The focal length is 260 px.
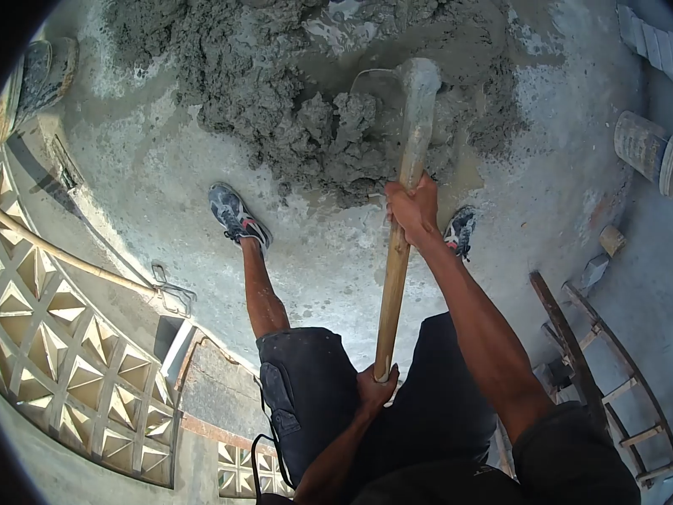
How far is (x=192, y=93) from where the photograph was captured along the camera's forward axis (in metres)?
0.475

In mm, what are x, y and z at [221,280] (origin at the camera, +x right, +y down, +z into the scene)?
(-457, 105, 948)

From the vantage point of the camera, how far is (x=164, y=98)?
520 millimetres

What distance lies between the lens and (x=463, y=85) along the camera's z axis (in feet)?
1.641

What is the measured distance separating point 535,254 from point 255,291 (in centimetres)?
127.0

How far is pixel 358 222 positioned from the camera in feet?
2.745

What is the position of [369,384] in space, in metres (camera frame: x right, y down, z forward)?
(0.064, 0.273, 0.483)

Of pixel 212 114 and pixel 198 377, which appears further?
pixel 198 377

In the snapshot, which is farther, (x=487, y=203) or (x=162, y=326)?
(x=162, y=326)

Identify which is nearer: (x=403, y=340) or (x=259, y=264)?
(x=259, y=264)

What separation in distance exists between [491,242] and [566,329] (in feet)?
1.896

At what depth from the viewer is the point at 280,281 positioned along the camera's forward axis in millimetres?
972

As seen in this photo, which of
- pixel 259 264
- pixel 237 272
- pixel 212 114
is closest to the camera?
pixel 212 114

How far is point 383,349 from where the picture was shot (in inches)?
18.62

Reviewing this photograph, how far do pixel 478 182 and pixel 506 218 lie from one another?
24.7cm

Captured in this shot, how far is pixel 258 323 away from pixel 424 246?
1.459ft

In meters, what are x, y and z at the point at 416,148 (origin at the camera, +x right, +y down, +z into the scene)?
(0.112, -0.151, 0.340)

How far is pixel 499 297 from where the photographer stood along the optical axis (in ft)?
3.972

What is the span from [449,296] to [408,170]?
0.633 feet

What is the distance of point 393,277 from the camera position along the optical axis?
16.74 inches

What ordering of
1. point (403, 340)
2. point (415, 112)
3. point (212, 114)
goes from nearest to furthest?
point (415, 112)
point (212, 114)
point (403, 340)

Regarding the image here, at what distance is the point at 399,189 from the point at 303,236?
53.2 centimetres

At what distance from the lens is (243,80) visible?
42.4 centimetres
